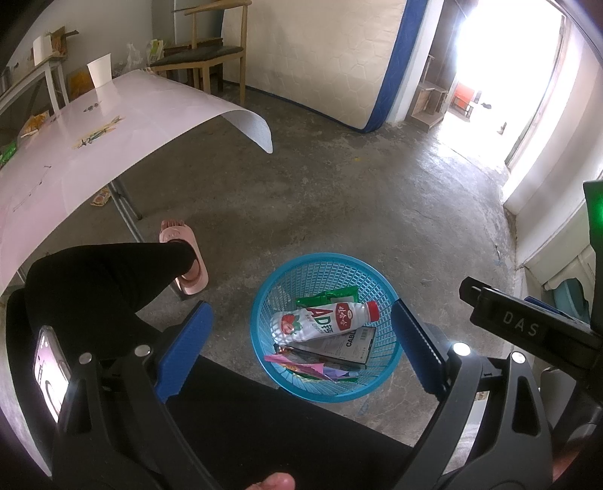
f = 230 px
- pixel of the white bottle: [320, 320]
- pixel [336, 311] z distance from camera (cm): 37.9
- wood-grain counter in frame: No
- dist pixel [288, 120] to pixel [431, 355] (cm): 127.2
